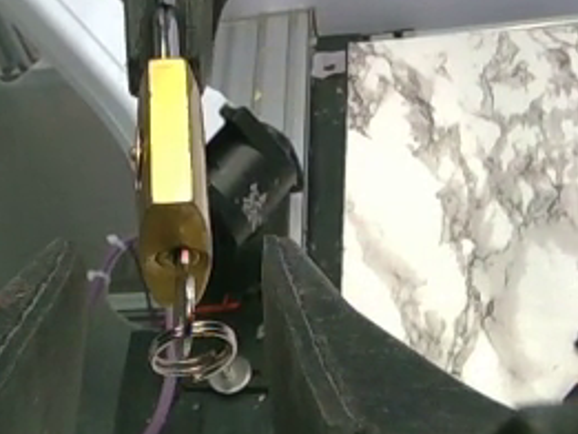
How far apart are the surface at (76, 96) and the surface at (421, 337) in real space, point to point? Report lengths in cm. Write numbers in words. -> forty centimetres
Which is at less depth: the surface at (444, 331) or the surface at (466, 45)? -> the surface at (444, 331)
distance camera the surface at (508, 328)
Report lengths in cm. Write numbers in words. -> sixty centimetres
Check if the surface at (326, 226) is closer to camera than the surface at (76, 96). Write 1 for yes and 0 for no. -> 1
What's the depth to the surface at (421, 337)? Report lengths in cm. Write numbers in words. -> sixty-one centimetres
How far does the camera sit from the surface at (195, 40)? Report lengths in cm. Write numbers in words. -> seventeen centimetres
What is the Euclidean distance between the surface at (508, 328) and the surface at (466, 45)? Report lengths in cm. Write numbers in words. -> twenty-eight centimetres
